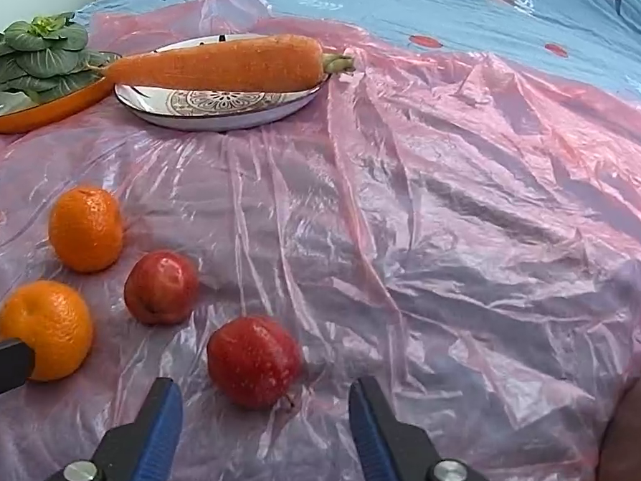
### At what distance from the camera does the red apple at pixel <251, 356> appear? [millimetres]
154

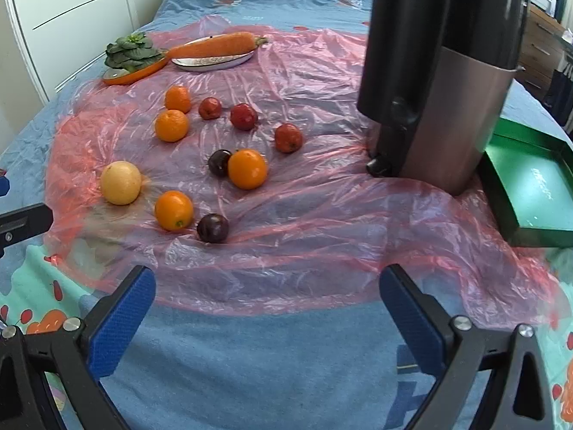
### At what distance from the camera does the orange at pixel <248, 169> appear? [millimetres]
260

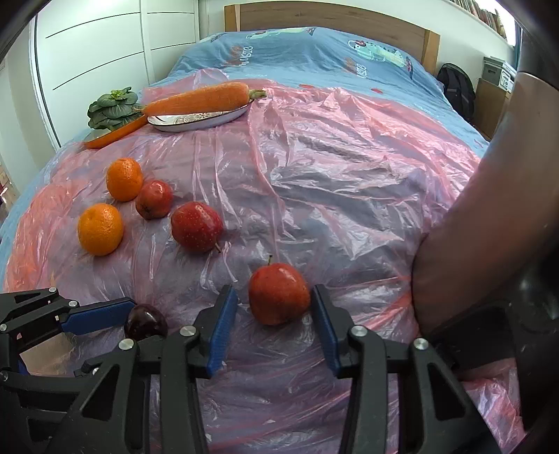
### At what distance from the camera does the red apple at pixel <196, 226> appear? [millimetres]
126

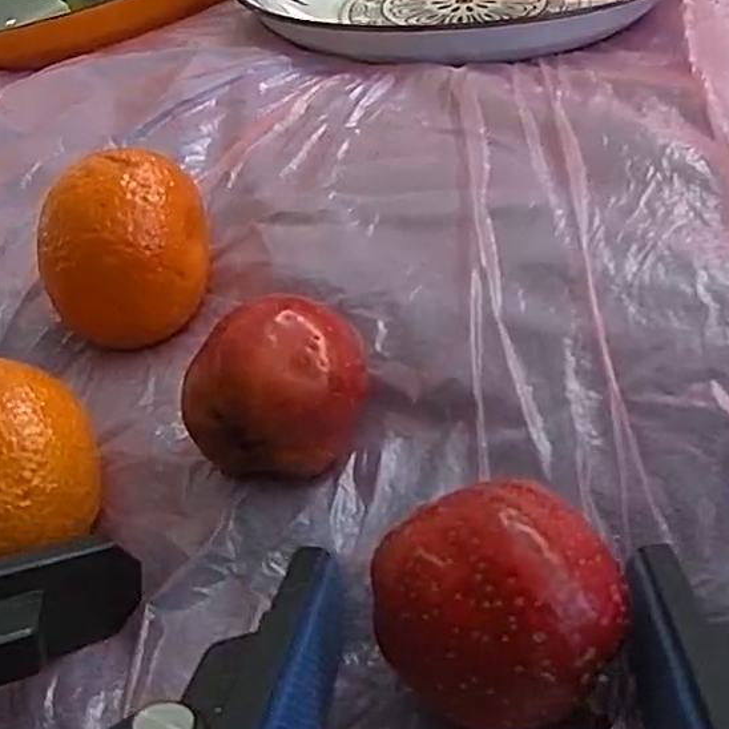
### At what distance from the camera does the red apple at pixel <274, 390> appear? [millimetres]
129

